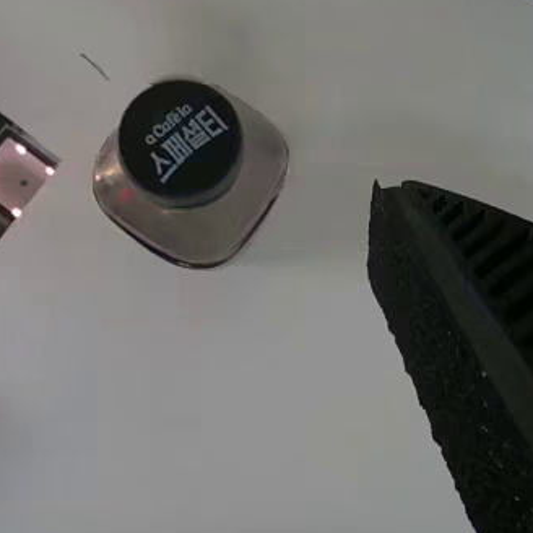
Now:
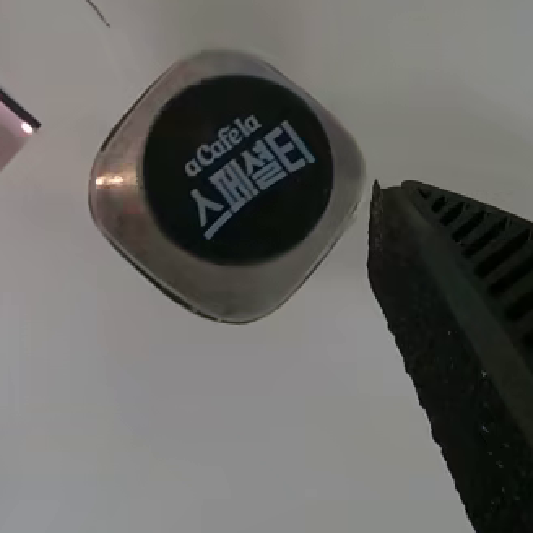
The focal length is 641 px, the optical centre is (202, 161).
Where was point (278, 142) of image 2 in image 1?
[204, 119]
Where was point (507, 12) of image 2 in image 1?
[430, 41]
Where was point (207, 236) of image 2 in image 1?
[162, 181]
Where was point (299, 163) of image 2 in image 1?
[218, 131]
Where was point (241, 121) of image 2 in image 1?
[179, 108]
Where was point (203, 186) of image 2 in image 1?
[158, 150]
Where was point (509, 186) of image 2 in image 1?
[447, 181]
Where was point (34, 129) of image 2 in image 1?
[55, 169]
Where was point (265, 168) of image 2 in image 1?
[196, 135]
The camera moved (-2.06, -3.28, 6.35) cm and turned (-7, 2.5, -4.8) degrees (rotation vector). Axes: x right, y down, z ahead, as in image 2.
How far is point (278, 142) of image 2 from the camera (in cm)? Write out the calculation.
Match in image 1: (204, 119)
Lens distortion: small
Corrected for the turn = (204, 119) rotated by (7, -2.5, 4.8) degrees = (183, 38)
Disparity in y = 38 − 142 = -104 px
Pixels from centre = 38 − 161 = -123 px
Depth = (focal length × move down − pixels from centre × move ahead) / disparity = (641 × (-3.28) − (-123) × 6.35) / (-104) = (-2102.48 − (-781.05)) / (-104) = -1321.43 / (-104) = 12.7 cm
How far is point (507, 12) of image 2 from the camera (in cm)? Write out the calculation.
Match in image 1: (430, 41)
Lens distortion: small
Corrected for the turn = (430, 41) rotated by (7, -2.5, 4.8) degrees = (418, -21)
Disparity in x = 418 − 507 = -89 px
Pixels from centre = 418 − 202 = 216 px
Depth = (focal length × move right − pixels from centre × move ahead) / disparity = (641 × (-2.06) − 216 × 6.35) / (-89) = (-1320.46 − 1371.6) / (-89) = -2692.06 / (-89) = 30.2 cm
